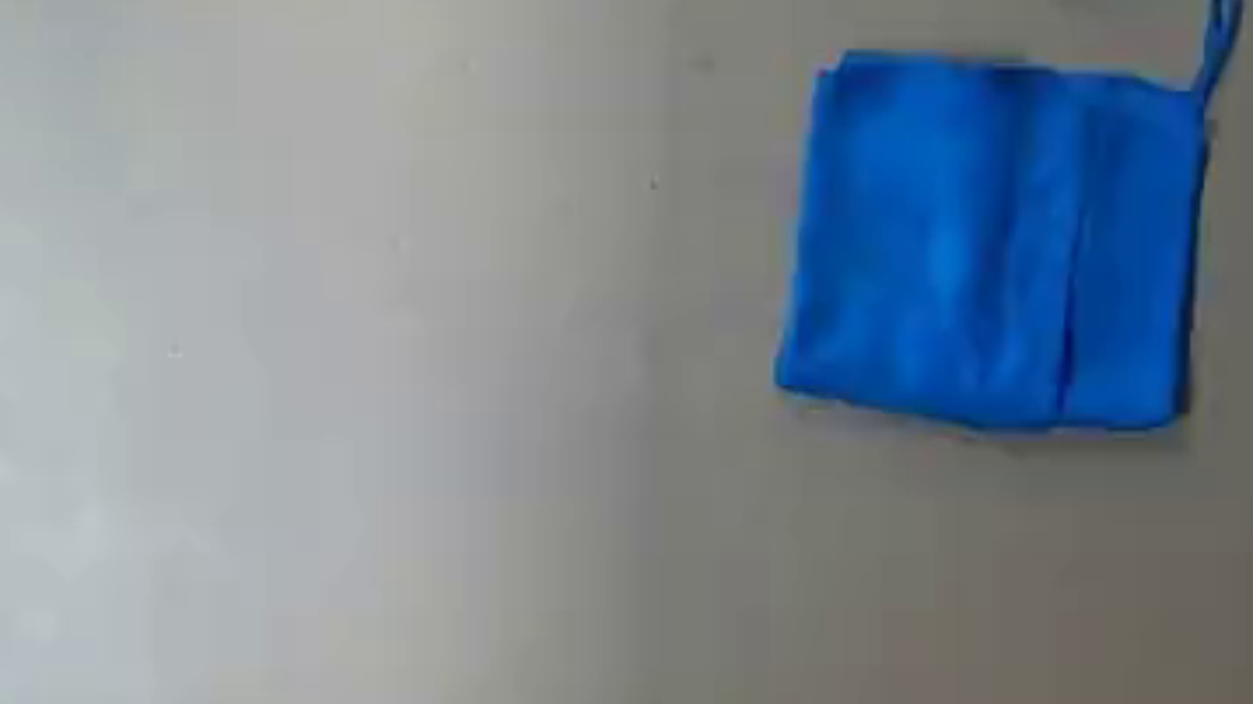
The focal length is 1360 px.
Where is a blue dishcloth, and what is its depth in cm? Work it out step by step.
Location: (999, 215)
Opposite edges: (805, 163), (1193, 217)
Size in the image = √((1193 − 805)² + (217 − 163)²) = 392 px
Actual size ≈ 16.7 cm
Depth = focal length × actual size / size in the image = 1360 × 16.7 / 392 = 57.9 cm
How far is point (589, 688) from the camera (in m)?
0.615
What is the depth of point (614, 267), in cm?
58.9
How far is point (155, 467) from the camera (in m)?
0.607
